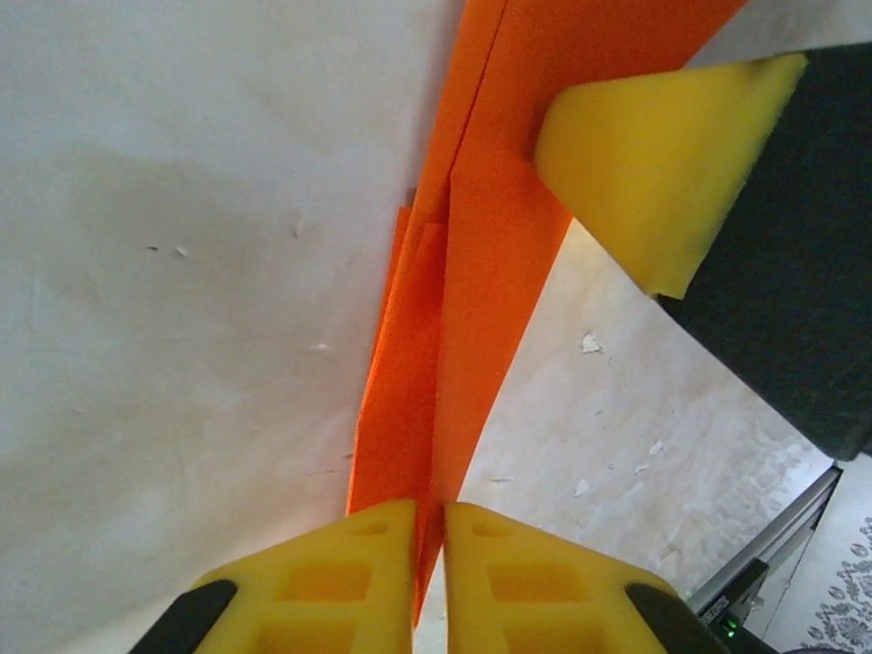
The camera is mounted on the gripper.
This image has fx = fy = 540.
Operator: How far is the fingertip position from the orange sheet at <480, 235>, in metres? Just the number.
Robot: 0.053
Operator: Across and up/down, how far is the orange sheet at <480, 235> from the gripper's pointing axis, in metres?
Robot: right 0.009 and up 0.045
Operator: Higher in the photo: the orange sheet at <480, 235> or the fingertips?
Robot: the orange sheet at <480, 235>
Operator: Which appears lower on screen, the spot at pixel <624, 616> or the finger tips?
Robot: the spot at pixel <624, 616>
